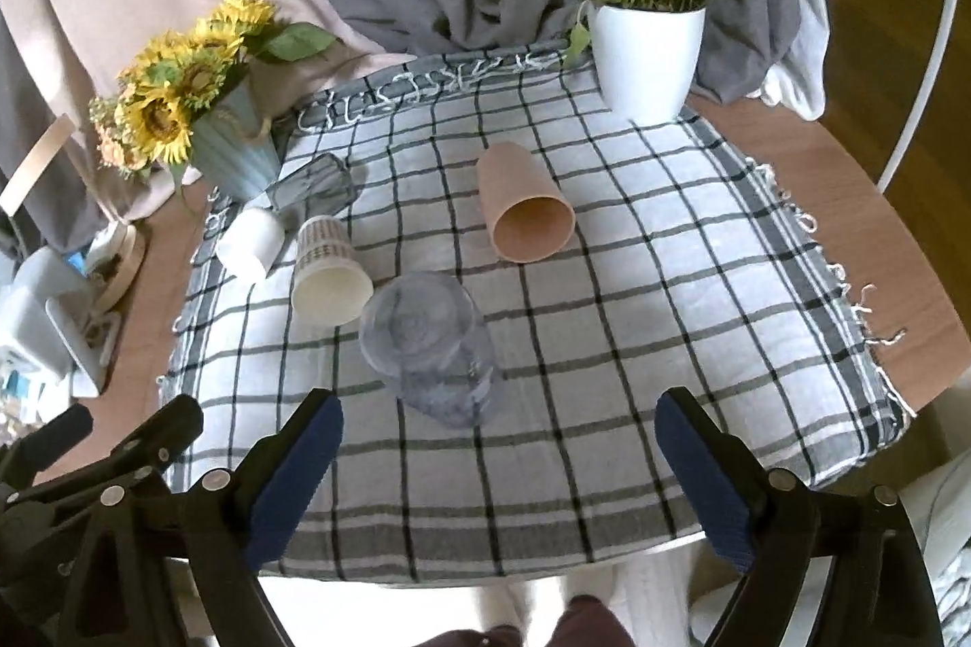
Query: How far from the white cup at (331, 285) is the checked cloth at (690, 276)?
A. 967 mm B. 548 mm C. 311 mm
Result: C.
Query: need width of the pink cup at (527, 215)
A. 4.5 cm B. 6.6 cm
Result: B.
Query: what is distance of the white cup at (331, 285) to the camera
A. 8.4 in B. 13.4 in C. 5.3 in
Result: B.
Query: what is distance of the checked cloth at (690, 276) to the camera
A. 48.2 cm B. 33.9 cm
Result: B.
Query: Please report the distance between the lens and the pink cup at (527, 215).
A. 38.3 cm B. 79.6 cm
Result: A.
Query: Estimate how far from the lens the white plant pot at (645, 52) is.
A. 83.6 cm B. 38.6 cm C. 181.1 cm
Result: B.
